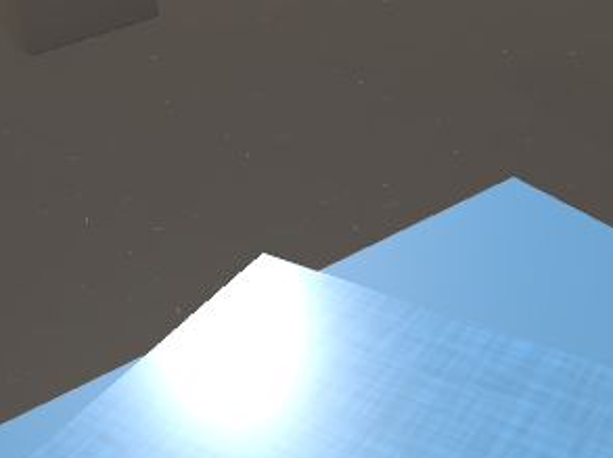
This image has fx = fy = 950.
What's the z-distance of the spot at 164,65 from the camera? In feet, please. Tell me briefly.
The spot at 164,65 is at a depth of 8.0 ft.
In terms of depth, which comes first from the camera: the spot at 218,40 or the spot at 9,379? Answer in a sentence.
In the depth comparison of the spot at 218,40 and the spot at 9,379, the closer one is the spot at 9,379.
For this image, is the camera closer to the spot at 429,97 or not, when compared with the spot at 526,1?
yes
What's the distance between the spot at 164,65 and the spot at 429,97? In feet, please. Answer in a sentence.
Measured in 3D, the distance from the spot at 164,65 to the spot at 429,97 is 2.3 ft.
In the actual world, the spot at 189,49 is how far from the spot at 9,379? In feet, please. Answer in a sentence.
The actual distance between the spot at 189,49 and the spot at 9,379 is close to 4.2 ft.
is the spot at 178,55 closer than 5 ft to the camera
no
